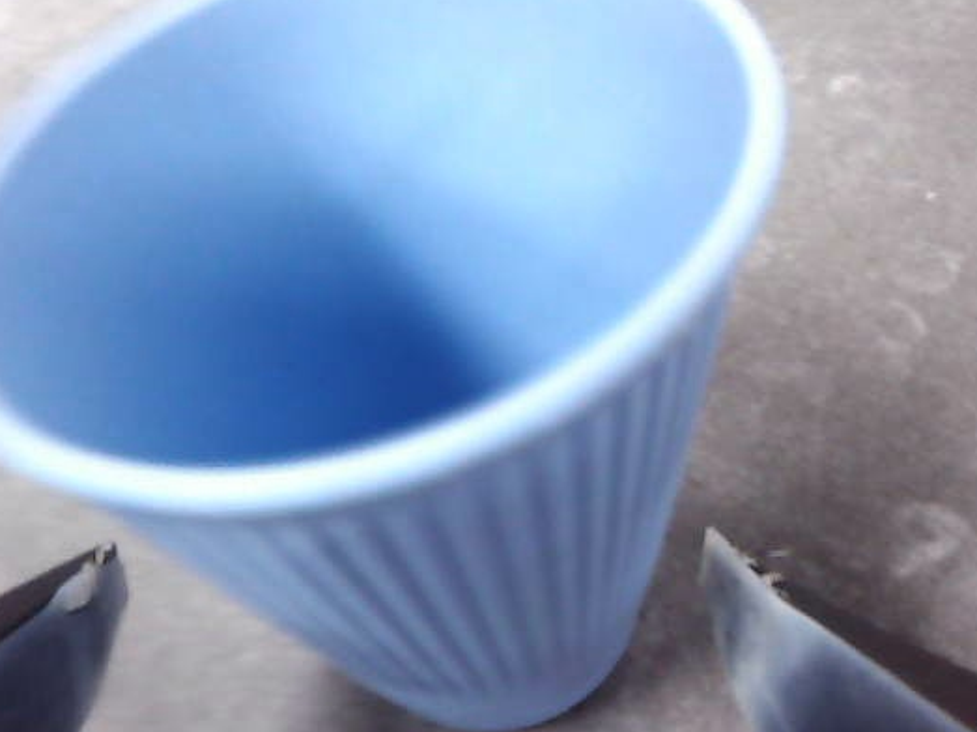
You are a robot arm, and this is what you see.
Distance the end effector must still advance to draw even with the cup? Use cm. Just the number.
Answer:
1.8
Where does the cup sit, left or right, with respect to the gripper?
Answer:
left
